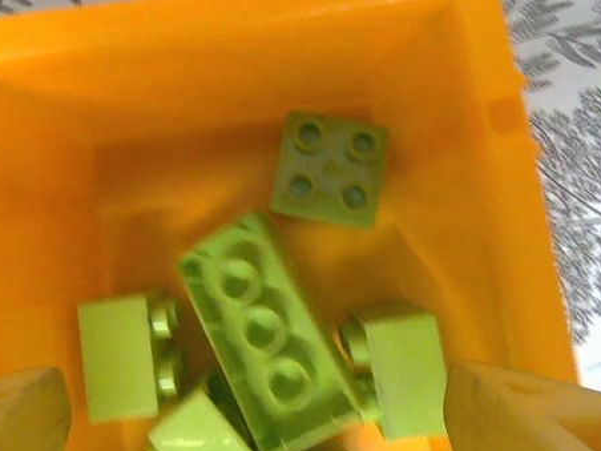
Left of the end effector or right of it, where's the small light green lego near (x=331, y=165)?
A) right
B) left
A
Whether the orange container near (x=92, y=137) is to the gripper's right.
A) No
B) Yes
A
What is the fingertip distance to the light-green block near (x=196, y=445)?
A) 0.03 metres
B) 0.11 metres
C) 0.06 metres
C
Based on the wrist camera, what up or down move of the end effector aligns it with the orange container near (x=92, y=137)? A rough figure will do.
up 0.02 metres
Robot self-check: advance 0.2 metres in gripper direction; still short of the orange container near (x=92, y=137)?
A) No
B) Yes
A
What is the forward (approach-axis) distance from the jaw tips to the small light green lego near (x=331, y=165)?
A) 0.02 metres
B) 0.01 metres
C) 0.04 metres
D) 0.07 metres
D
